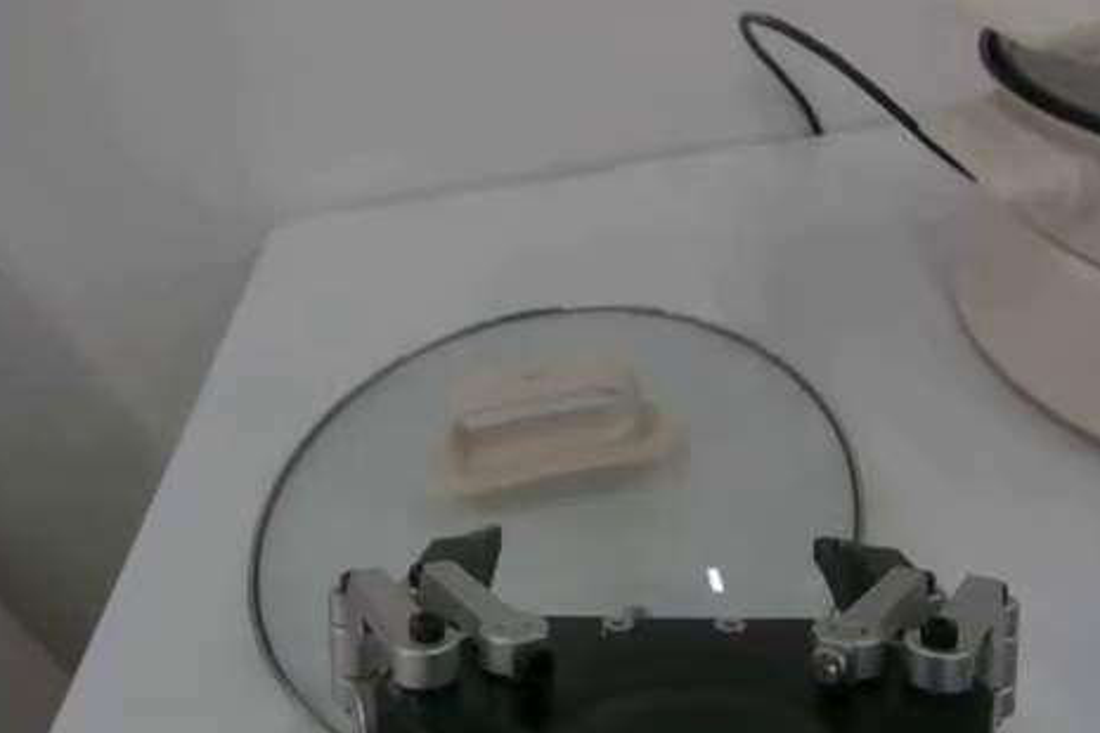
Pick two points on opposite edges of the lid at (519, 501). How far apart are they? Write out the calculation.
True size ~ 28.0 cm
Endpoints: (252, 566), (836, 424)
Apparent size = sqrt((836 - 252)**2 + (566 - 424)**2) = 601 px
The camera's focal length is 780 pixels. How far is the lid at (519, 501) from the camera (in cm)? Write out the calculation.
Distance = focal length * true size / apparent size = 780 * 28.0 / 601 = 36.3 cm
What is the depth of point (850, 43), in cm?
61.0
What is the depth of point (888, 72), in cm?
63.1
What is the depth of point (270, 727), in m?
0.294
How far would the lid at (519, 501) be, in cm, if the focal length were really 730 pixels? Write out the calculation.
Distance = focal length * true size / apparent size = 730 * 28.0 / 601 = 34.0 cm
